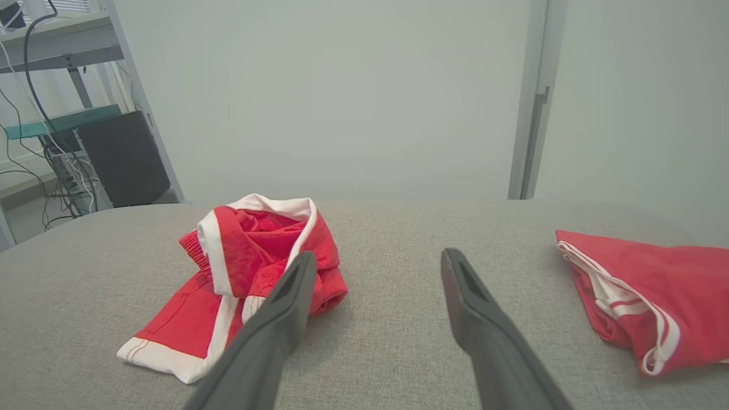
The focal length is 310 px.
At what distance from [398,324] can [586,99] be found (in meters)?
0.701

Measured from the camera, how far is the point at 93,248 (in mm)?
444

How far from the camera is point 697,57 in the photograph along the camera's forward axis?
0.599m

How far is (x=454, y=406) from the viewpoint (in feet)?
0.637

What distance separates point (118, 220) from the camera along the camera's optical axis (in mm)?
550

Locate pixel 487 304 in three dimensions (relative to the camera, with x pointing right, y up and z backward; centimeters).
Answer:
(3.2, -2.6, -7.9)

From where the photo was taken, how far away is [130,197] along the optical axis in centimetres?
163.2

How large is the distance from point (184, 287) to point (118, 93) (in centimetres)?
353.2

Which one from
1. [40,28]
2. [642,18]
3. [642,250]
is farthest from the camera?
[40,28]

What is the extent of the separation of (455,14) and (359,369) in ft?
2.316

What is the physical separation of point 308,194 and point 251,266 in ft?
2.224

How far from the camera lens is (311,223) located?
250 mm

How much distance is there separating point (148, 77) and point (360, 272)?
885 mm

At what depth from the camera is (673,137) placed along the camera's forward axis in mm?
664

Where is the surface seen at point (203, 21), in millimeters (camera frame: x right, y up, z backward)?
(-380, 433, -773)

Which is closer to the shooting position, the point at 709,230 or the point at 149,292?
the point at 149,292

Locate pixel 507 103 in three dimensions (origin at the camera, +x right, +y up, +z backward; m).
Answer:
(0.322, 0.228, -0.713)

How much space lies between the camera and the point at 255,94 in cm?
82.3

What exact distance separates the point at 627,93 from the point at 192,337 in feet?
2.899

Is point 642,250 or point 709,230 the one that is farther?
point 709,230

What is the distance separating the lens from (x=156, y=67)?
846mm

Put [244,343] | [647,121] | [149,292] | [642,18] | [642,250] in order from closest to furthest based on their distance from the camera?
[244,343] → [642,250] → [149,292] → [642,18] → [647,121]

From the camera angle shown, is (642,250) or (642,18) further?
(642,18)
